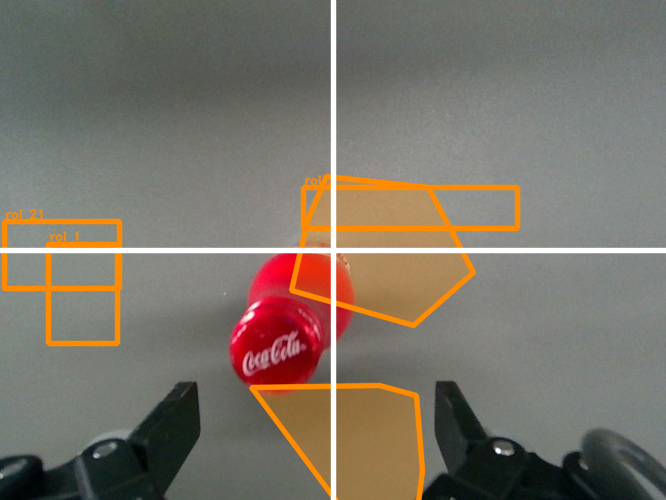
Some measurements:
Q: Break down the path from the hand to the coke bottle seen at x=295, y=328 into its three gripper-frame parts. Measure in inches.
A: 0.2 left / 0.9 up / 0.1 forward
